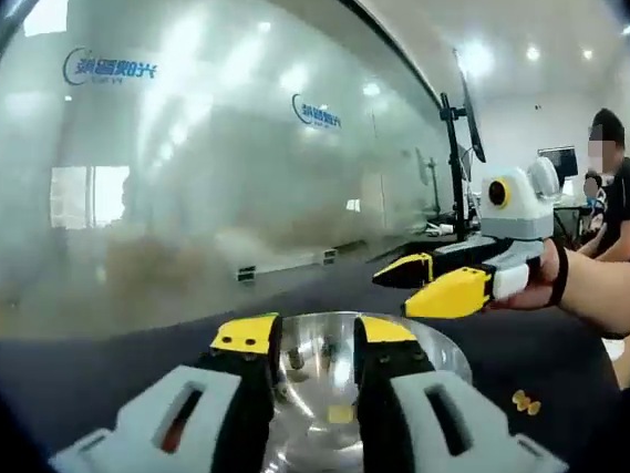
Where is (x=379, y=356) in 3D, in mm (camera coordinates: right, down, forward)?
(24, 45, 77)

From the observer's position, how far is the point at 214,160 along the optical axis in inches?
18.51

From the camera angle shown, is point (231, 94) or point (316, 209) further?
point (316, 209)

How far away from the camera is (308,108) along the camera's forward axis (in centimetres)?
68.9

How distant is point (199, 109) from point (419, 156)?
1645mm

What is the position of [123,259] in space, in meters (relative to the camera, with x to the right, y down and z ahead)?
(-0.358, 0.051, 0.329)

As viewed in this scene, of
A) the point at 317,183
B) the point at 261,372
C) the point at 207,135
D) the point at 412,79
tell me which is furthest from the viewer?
the point at 412,79

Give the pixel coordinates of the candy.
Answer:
(525, 402)

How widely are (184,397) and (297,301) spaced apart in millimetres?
523

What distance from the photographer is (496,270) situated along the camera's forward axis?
0.124m

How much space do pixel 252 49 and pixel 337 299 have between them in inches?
28.63

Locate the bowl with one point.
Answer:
(321,441)

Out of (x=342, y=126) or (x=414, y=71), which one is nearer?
(x=342, y=126)

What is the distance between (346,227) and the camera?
2.934ft

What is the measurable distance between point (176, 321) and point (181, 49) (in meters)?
0.620

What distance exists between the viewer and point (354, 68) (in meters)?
0.906

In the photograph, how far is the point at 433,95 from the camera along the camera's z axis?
6.843ft

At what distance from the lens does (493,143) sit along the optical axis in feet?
8.251

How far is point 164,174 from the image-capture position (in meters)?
0.383
